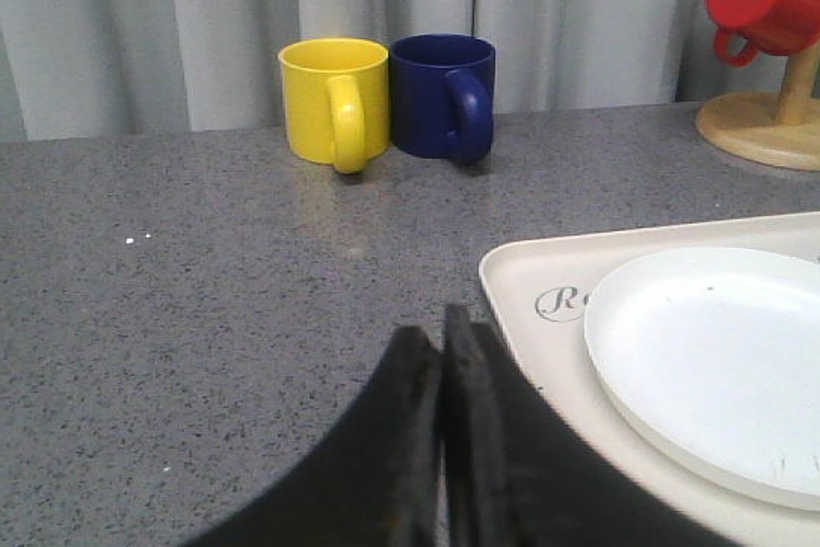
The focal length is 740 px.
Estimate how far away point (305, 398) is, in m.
0.370
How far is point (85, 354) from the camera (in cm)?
40.0
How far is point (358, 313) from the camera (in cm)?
43.1
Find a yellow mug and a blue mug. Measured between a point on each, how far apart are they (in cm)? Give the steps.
Yellow mug: pixel (336, 76), depth ≈ 56.4 cm
Blue mug: pixel (443, 73), depth ≈ 57.2 cm
Gap in the image plane ≈ 8.2 cm
Depth gap = 57.2 - 56.4 = 0.8 cm
Straight-line distance = √(gap in the image plane² + depth gap²) = √(8.2² + 0.8²) = 8.2 cm
